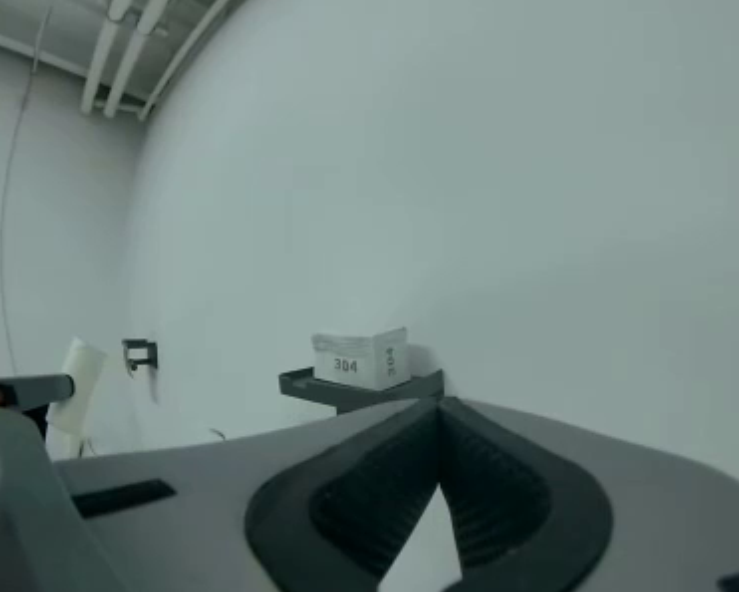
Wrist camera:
Question: Along the viewing direction, how far away is the point at (x=255, y=317) (m)? Return JSON.
Answer: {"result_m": 0.569}

Question: The point at (x=524, y=226) closer than the point at (x=196, y=68)? Return JSON.
Answer: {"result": true}

Question: How far off is the point at (x=335, y=44) from whoever took this picture (m)? Return JSON.
Answer: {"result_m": 0.462}

Question: Which is more close to camera, the point at (x=232, y=407) or the point at (x=206, y=26)? Return JSON.
Answer: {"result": "point at (x=232, y=407)"}

Question: For the log: distance between the point at (x=524, y=226) and the point at (x=206, y=26) (m)? Return JSON.
Answer: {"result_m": 1.822}

Question: Checking: how far is the point at (x=369, y=76) from my camera right now (m)? Return JSON.
Answer: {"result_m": 0.397}

